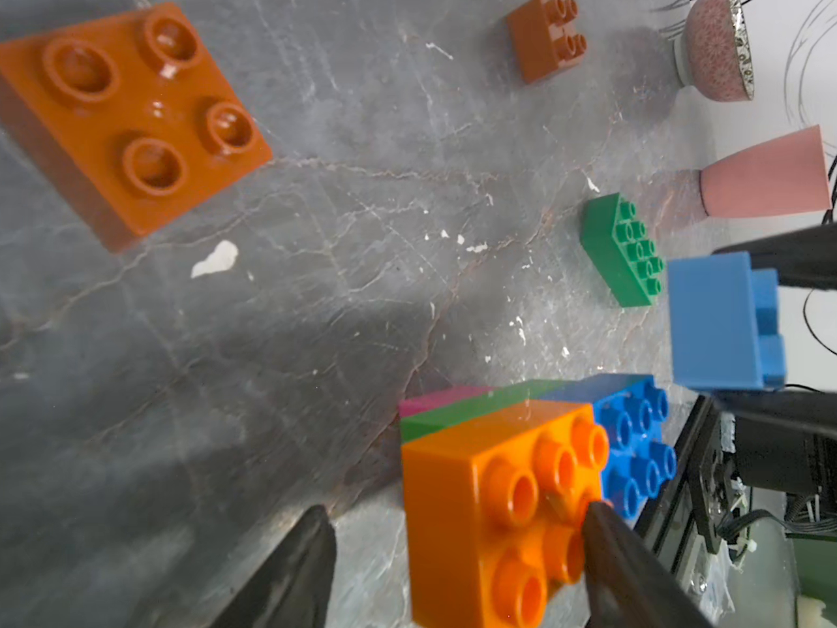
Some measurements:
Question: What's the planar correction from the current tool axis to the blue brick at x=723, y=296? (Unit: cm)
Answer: right: 6.8 centimeters / up: 3.2 centimeters

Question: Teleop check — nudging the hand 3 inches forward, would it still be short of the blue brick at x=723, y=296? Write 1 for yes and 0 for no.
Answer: 0

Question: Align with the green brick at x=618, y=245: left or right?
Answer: right

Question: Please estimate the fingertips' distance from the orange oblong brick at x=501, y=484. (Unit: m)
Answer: about 0.025 meters

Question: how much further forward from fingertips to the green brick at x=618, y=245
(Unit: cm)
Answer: about 15.8 centimeters

